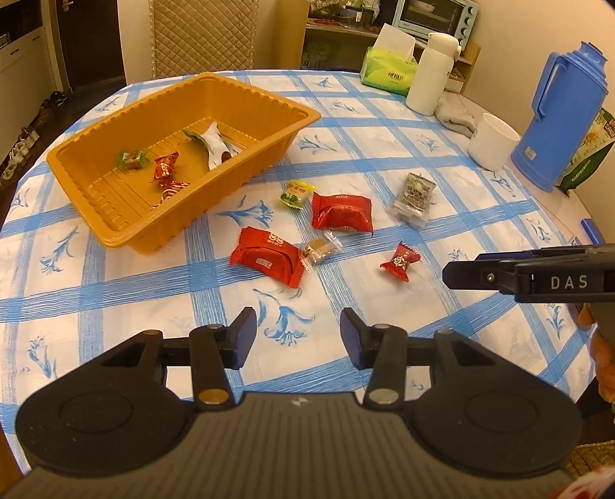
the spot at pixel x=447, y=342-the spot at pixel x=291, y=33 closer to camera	spot at pixel x=447, y=342
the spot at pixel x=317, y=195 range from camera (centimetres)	30.0
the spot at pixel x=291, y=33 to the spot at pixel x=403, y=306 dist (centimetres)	110.4
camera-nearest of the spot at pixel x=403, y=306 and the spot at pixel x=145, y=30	spot at pixel x=403, y=306
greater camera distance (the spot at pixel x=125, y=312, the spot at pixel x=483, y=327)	spot at pixel x=483, y=327
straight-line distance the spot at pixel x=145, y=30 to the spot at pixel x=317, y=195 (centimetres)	128.3
